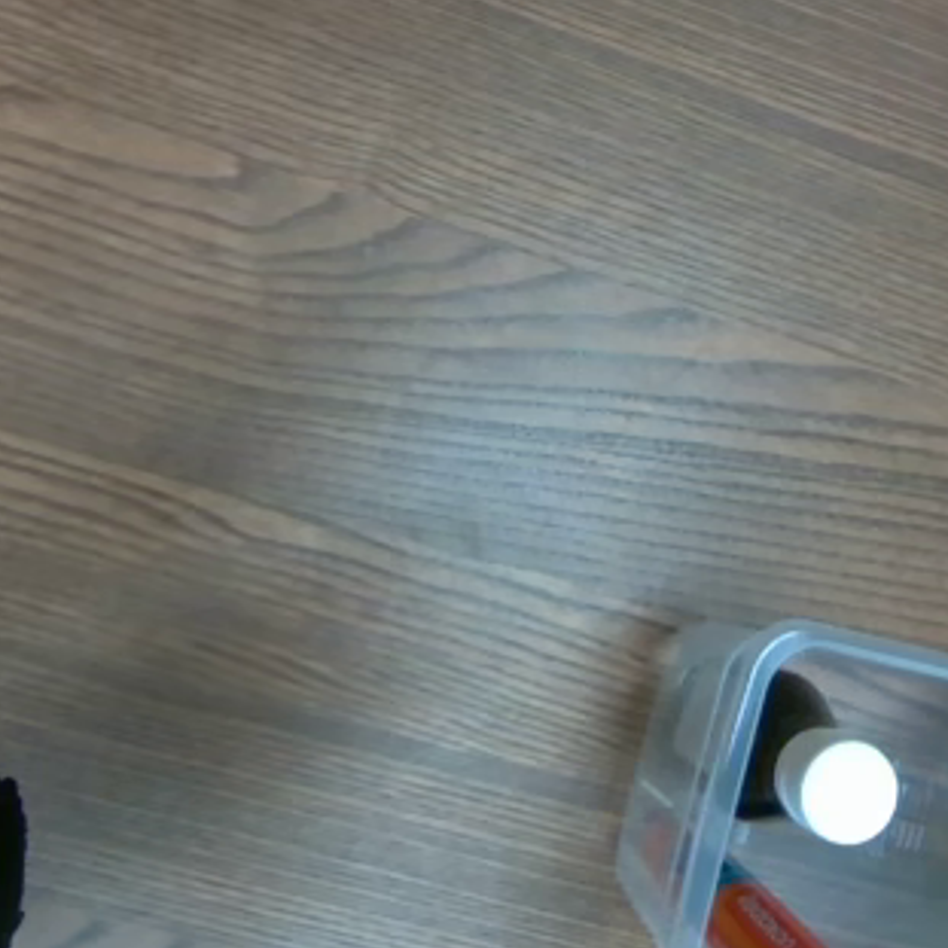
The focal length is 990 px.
(1) Is the white cap at [836, 781] less than 4.8 centimeters in width? True or false?
Solution: True.
(2) To be centred horizontally in the shot, must the white cap at [836, 781] move to the right or to the left?
Solution: left
